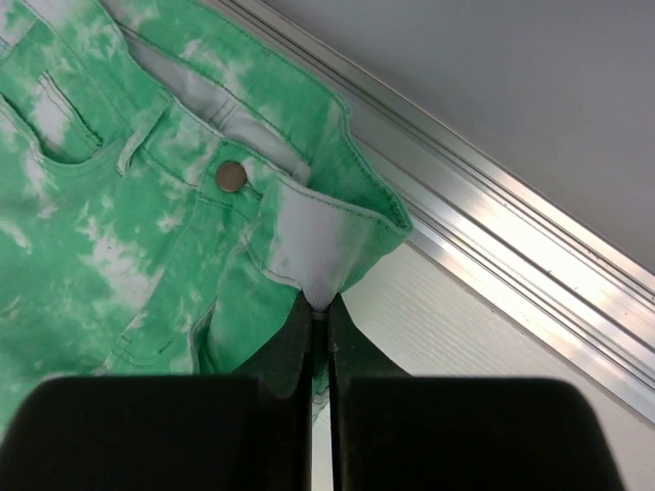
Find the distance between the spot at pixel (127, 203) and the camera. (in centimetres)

25.7 centimetres.

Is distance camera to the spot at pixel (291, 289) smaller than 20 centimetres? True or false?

True.

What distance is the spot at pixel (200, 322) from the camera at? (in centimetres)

The depth is 25.3 centimetres.

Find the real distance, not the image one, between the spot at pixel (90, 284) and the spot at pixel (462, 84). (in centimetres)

That's roughly 27.4 centimetres.

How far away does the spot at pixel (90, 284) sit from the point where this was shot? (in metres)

It's 0.277 metres away.

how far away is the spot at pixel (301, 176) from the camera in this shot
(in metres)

Estimated at 0.234 metres.

